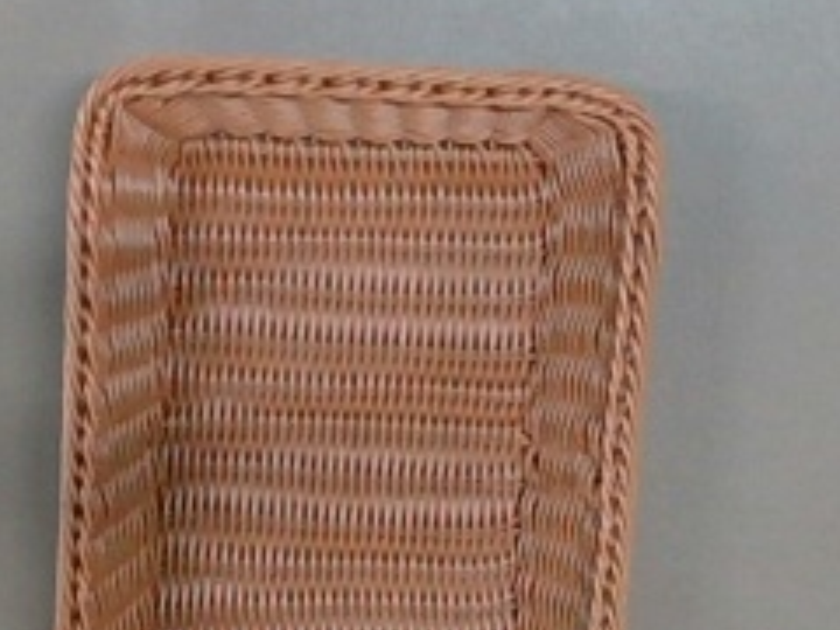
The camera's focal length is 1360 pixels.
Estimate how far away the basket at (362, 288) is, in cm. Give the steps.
True size ~ 24.0 cm
Edges: (65, 443), (631, 464)
Size in pixels = sqrt((631 - 65)**2 + (464 - 443)**2) = 566 px
Depth = focal length * true size / size in pixels = 1360 * 24.0 / 566 = 57.7 cm
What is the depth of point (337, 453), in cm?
63.2
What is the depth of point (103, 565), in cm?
60.1
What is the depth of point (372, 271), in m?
0.620
